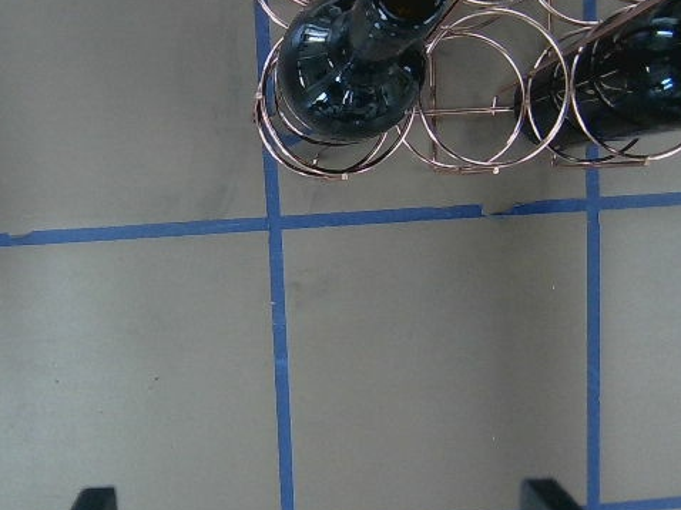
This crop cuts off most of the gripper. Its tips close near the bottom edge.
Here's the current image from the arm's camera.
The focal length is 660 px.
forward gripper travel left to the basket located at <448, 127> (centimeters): 33.0
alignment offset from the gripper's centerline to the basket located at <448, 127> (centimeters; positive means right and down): +12.0, -12.1
